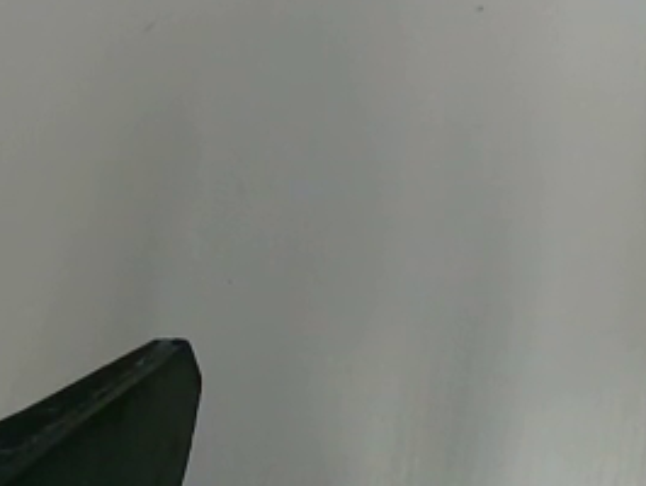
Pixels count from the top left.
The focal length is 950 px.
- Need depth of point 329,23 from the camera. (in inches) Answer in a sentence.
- Point 329,23 sits 15.4 inches from the camera.
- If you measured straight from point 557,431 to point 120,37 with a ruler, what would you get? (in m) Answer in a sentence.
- The distance separating point 557,431 and point 120,37 is roughly 0.231 meters.
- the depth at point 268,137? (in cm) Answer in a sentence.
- Looking through the camera, point 268,137 is about 38.1 centimeters away.
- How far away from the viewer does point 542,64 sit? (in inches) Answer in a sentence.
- The z-distance from the camera to point 542,64 is 15.5 inches.
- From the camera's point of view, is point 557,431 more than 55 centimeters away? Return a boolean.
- false
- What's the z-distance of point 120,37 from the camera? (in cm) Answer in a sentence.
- The camera is separated from point 120,37 by 38.5 centimeters.
